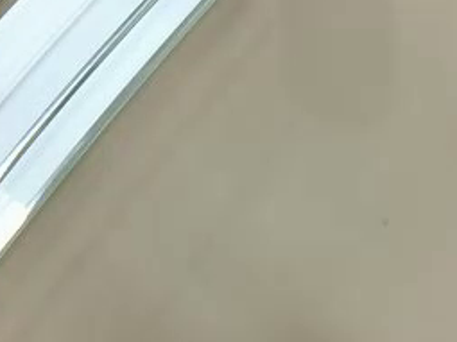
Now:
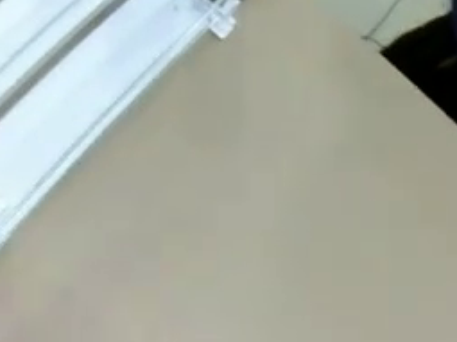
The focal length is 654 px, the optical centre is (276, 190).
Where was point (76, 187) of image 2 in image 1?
[81, 205]
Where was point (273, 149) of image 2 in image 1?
[454, 102]
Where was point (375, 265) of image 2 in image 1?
out of view
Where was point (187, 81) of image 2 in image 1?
out of view
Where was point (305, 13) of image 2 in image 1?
out of view
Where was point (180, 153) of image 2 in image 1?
[281, 121]
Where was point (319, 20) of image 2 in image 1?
out of view
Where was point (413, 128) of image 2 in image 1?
out of view
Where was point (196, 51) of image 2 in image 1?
out of view
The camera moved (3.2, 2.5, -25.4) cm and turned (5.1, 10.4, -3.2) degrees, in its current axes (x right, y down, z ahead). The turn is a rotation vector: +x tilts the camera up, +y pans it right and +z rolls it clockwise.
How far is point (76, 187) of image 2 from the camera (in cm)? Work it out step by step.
In image 1: (81, 205)
Lens distortion: too large to triangulate
Depth ~ 48.6 cm
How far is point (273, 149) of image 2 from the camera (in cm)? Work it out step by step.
In image 1: (454, 102)
Lens distortion: too large to triangulate
Depth ~ 55.3 cm
